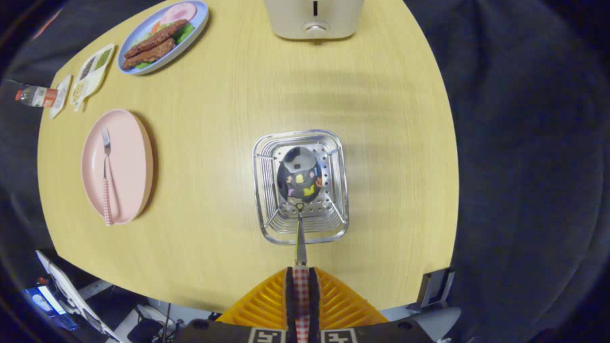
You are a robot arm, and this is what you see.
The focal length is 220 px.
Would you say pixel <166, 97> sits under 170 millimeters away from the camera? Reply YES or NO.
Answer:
NO.
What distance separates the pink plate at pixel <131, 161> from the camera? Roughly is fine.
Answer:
About 276 millimeters.
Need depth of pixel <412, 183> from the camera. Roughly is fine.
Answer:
About 279 millimeters.
